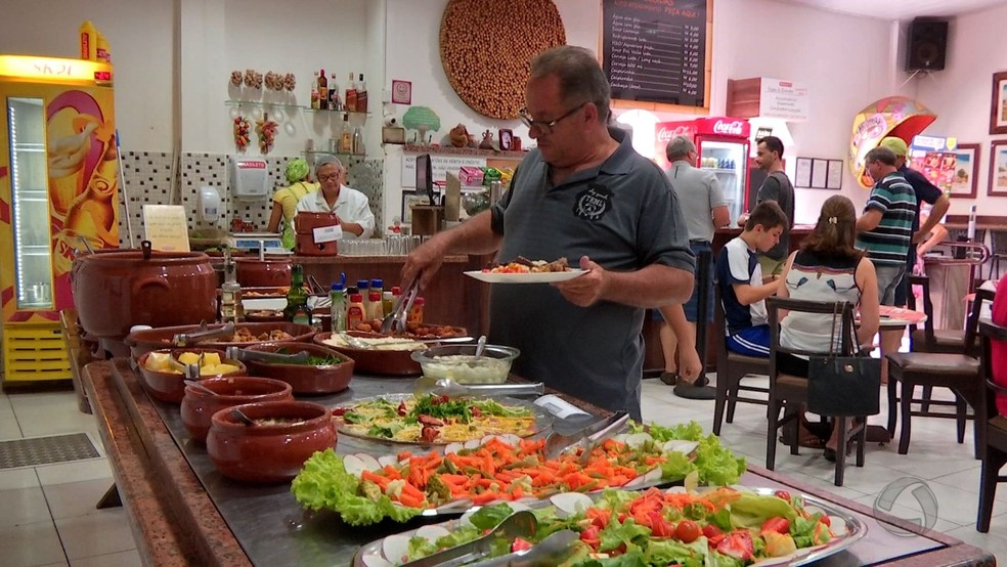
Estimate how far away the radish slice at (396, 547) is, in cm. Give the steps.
Opposite edges: (395, 534), (395, 566)
Physical size ~ 3.9 cm
Size in the image = 566 - 534 = 32 px
Focal length ~ 820 px
Depth = focal length * physical size / size in the image = 820 * 3.9 / 32 = 99.9 cm
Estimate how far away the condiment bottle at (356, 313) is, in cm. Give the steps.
Opposite edges: (355, 292), (355, 328)
Physical size ~ 11.2 cm
Size in the image = 328 - 292 = 36 px
Depth = focal length * physical size / size in the image = 820 * 11.2 / 36 = 255.1 cm
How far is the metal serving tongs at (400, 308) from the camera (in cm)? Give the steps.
Opposite edges: (414, 278), (394, 332)
Physical size ~ 16.3 cm
Size in the image = sqrt((414 - 394)**2 + (332 - 278)**2) = 58 px
Depth = focal length * physical size / size in the image = 820 * 16.3 / 58 = 230.4 cm
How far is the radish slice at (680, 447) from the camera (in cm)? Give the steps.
Opposite edges: (662, 444), (696, 449)
Physical size ~ 5.6 cm
Size in the image = sqrt((696 - 662)**2 + (449 - 444)**2) = 34 px
Depth = focal length * physical size / size in the image = 820 * 5.6 / 34 = 135.1 cm
